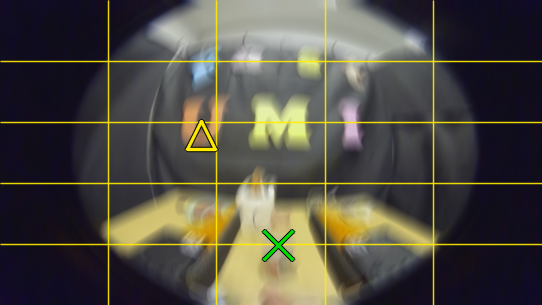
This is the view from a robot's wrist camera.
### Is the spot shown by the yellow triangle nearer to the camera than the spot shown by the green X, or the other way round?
The spot shown by the green X.

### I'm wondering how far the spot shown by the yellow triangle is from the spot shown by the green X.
0.760m.

